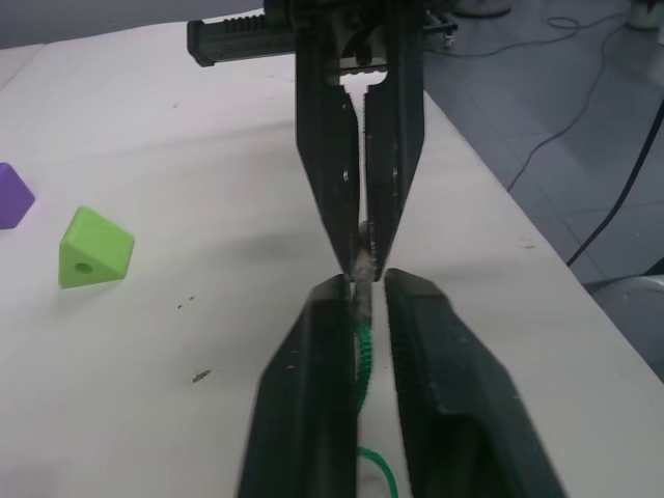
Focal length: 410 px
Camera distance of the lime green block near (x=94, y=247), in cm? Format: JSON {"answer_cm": 20}
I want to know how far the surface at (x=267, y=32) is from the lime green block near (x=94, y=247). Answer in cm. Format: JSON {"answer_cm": 13}
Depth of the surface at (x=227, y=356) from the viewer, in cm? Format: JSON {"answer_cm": 17}
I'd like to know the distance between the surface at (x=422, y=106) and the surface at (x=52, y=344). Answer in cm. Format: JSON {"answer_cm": 18}
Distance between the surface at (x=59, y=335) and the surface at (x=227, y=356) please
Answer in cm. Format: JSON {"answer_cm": 8}
